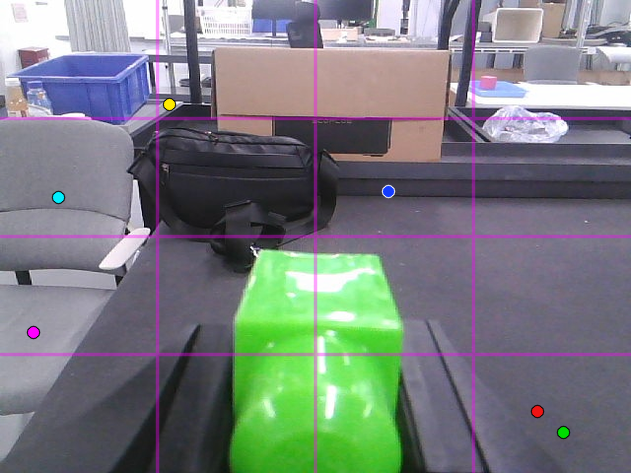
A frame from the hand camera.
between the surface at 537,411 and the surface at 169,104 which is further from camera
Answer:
The surface at 169,104
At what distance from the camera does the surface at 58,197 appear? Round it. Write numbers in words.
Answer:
Forty-nine inches
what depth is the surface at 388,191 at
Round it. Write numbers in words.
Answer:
Forty inches
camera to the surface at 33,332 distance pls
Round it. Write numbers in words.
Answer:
Forty-five inches
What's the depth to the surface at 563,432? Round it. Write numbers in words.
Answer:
Nineteen inches
